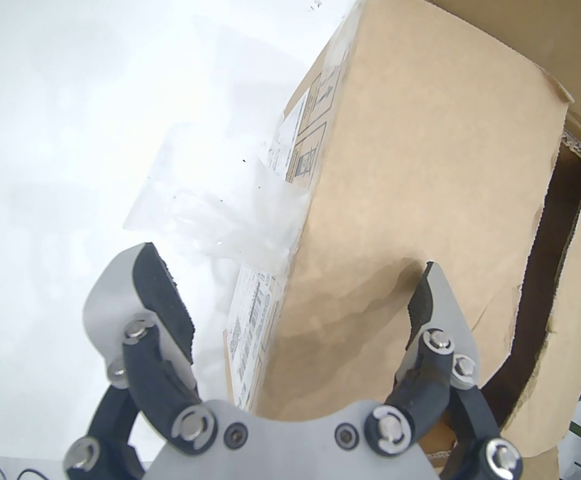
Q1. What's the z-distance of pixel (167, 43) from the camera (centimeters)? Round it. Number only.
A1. 22

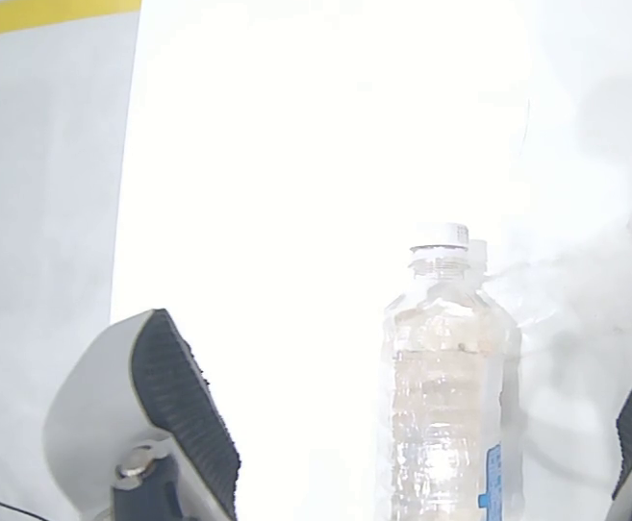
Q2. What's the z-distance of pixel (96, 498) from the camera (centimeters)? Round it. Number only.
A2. 9

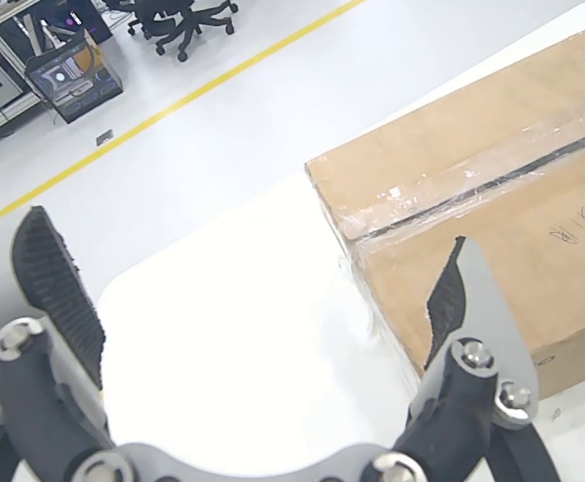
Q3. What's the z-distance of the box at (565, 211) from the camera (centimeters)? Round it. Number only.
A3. 29

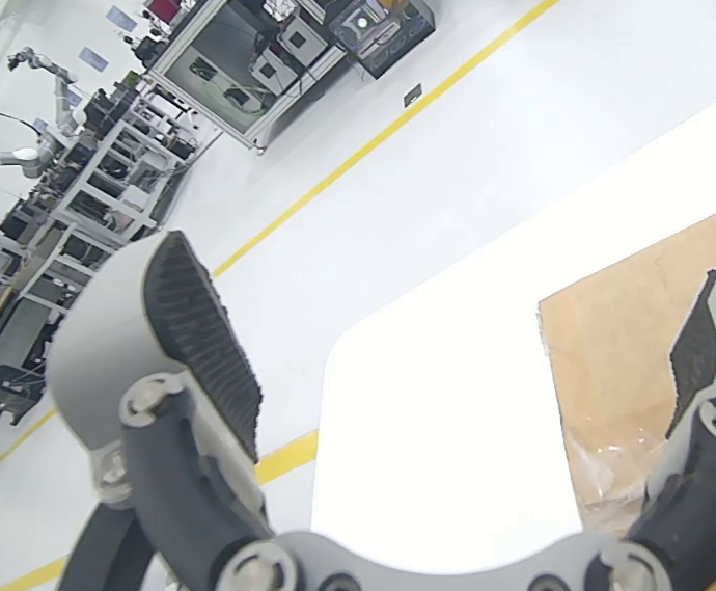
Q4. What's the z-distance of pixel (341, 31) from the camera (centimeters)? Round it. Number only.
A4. 271

